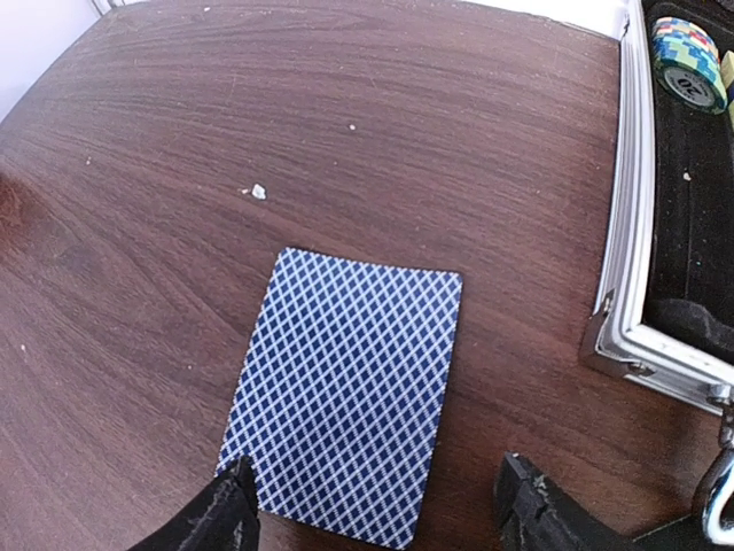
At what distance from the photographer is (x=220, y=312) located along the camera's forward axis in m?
0.13

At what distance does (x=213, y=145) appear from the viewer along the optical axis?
0.540 ft

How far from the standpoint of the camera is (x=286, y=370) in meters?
0.12

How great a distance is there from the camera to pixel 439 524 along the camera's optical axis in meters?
0.09

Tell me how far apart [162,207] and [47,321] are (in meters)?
0.08

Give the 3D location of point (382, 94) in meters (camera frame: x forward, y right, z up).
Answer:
(0.164, 0.005, 0.080)

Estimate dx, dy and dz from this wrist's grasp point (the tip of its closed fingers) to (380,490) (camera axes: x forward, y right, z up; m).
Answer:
(0.006, 0.001, -0.007)

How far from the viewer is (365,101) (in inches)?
6.43

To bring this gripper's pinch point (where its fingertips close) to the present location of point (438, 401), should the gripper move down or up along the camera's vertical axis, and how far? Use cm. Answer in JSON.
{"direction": "up", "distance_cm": 1.8}

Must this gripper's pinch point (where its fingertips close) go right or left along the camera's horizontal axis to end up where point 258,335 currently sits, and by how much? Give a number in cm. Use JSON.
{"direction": "left", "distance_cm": 3.8}

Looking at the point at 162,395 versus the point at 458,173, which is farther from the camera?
the point at 458,173

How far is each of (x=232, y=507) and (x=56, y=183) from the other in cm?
21.7

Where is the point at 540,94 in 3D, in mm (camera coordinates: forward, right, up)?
(155, 78, 82)

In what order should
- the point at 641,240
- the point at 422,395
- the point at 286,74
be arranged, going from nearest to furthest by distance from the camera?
1. the point at 641,240
2. the point at 422,395
3. the point at 286,74

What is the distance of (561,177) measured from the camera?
0.14 m

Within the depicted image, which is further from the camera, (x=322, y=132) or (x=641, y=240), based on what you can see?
(x=322, y=132)

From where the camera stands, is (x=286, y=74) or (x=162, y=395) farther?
(x=286, y=74)

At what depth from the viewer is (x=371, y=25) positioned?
0.632ft

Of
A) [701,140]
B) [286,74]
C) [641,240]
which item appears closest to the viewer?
[641,240]

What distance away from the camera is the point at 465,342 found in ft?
0.38

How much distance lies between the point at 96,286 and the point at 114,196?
49 mm

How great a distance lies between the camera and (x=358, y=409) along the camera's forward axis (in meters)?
0.11

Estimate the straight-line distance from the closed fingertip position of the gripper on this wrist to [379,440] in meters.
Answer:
0.01

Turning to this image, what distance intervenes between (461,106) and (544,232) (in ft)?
0.23

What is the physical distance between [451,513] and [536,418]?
0.04 metres

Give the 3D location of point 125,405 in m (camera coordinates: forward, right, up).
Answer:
(0.117, -0.091, -0.049)

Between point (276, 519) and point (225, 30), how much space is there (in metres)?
0.27
